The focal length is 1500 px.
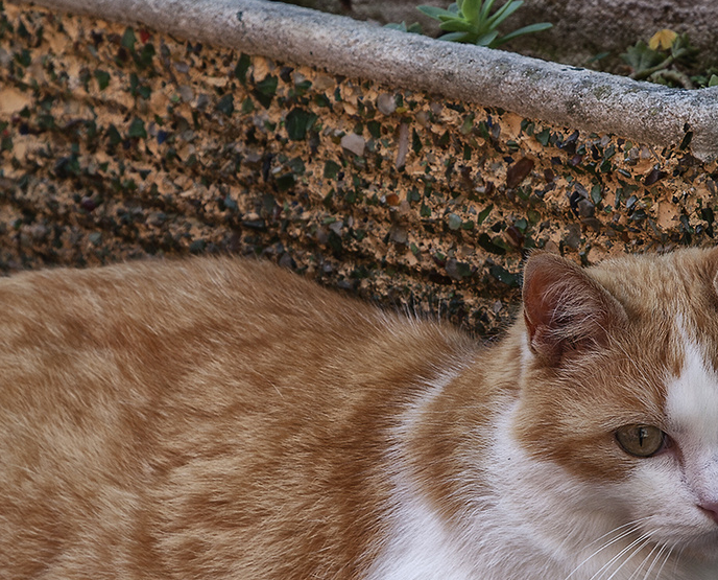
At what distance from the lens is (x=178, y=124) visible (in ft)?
9.42

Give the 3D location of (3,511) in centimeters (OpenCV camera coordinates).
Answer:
(-57, 36, 240)

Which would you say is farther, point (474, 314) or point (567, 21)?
point (567, 21)

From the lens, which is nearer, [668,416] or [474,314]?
[668,416]

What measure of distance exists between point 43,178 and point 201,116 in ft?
1.63

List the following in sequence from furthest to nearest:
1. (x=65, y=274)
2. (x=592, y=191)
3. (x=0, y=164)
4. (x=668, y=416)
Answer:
(x=0, y=164) > (x=65, y=274) > (x=592, y=191) > (x=668, y=416)

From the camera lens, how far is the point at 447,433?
6.93 feet

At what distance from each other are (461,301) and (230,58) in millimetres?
633

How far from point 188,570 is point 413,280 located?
66cm

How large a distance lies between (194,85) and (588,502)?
4.12 ft

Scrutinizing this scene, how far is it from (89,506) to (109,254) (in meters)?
0.84

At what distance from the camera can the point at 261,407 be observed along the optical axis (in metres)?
2.35

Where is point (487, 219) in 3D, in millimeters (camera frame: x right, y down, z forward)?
(208, -113, 2435)

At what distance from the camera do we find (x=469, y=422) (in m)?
2.08

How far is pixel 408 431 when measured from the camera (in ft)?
7.22

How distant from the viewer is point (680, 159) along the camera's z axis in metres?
2.17

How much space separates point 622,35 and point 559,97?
885 millimetres

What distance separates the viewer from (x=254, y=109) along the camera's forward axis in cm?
272

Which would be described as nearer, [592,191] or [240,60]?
[592,191]

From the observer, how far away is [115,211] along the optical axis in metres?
3.04

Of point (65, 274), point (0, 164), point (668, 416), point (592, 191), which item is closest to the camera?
point (668, 416)

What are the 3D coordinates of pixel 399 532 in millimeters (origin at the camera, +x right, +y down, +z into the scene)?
(58, 348, 2138)

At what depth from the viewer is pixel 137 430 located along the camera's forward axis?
7.86 feet
